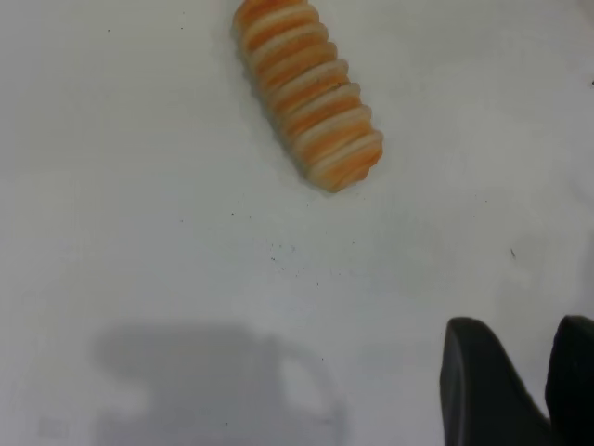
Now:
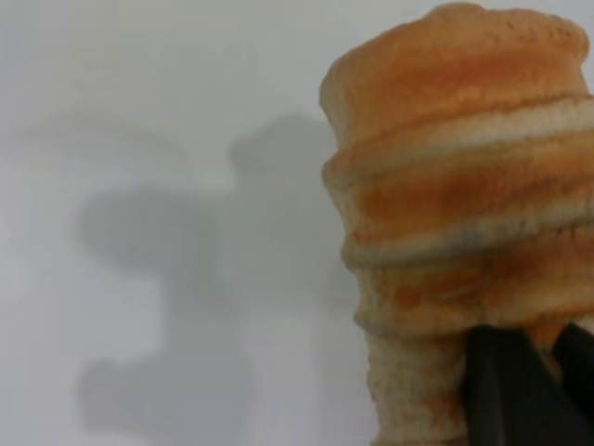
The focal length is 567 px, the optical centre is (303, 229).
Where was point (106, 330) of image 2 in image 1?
[180, 74]
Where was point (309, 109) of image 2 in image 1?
out of view
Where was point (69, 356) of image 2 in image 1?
[162, 89]
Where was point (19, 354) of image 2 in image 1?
[136, 90]
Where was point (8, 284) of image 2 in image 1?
[124, 54]
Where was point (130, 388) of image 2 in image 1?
[198, 105]
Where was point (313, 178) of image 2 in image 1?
out of view
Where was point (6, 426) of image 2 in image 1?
[136, 128]
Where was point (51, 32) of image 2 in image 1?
out of view
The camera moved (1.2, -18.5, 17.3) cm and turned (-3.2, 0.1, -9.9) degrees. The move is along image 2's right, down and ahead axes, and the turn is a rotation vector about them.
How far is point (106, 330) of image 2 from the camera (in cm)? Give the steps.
In image 1: (180, 74)
Lens distortion: small
Without the rotation = (180, 74) rotated by (3.2, -0.1, 9.9) degrees = (209, 20)
Shift in y = 20 - 330 = -310 px
Pixels from centre = 20 - 229 = -209 px
Depth = (focal length * move down - pixels from centre * move ahead) / shift = (567 * (-18.5) - (-209) * 17.3) / (-310) = (-10489.5 - (-3615.7)) / (-310) = -6873.8 / (-310) = 22.2 cm
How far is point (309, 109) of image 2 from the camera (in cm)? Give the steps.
In image 1: out of view, so can't triangulate
Depth by eye ~ 24.7 cm
